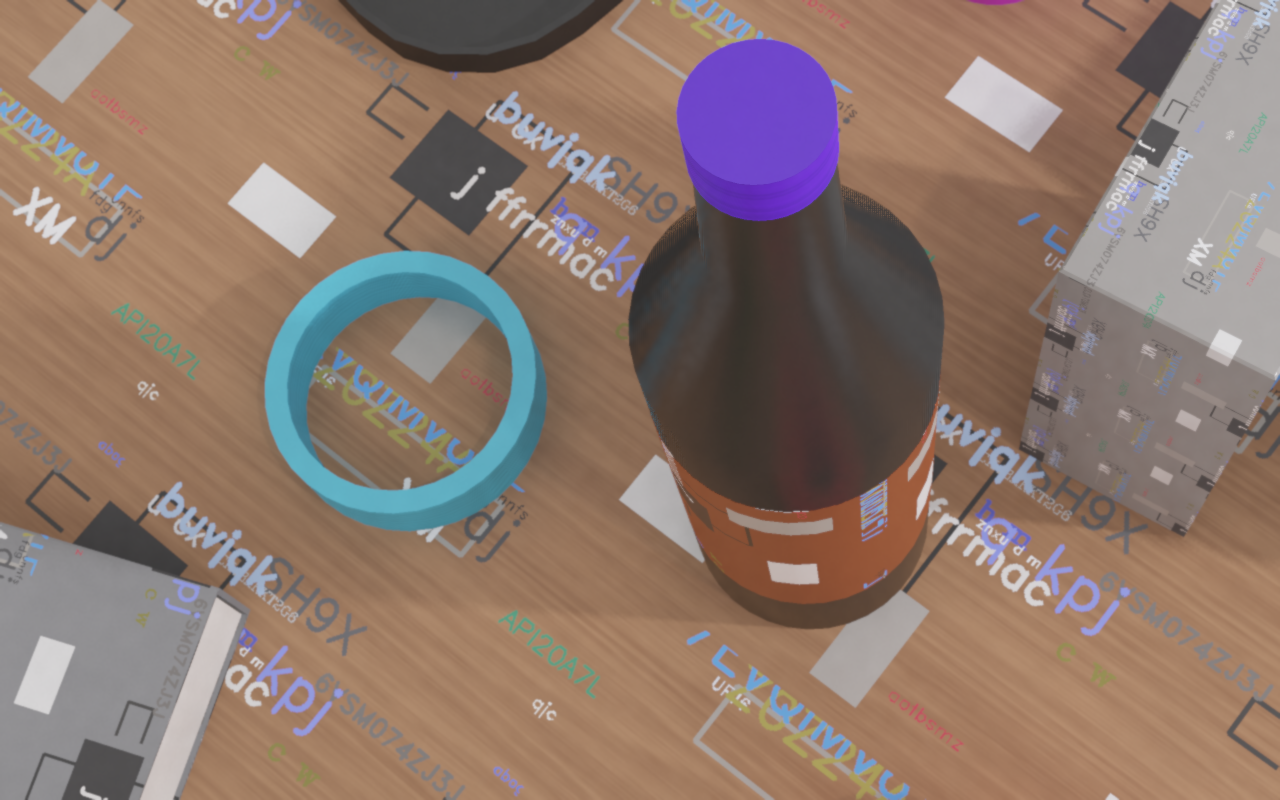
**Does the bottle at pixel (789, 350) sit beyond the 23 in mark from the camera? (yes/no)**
No

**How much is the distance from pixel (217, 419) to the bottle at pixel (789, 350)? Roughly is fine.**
12 in

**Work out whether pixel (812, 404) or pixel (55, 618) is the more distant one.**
Pixel (55, 618)

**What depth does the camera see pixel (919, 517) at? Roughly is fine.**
23 in

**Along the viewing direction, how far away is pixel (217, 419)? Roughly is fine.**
27 in

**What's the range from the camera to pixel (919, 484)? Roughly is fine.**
22 in

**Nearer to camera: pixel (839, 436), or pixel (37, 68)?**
Pixel (839, 436)

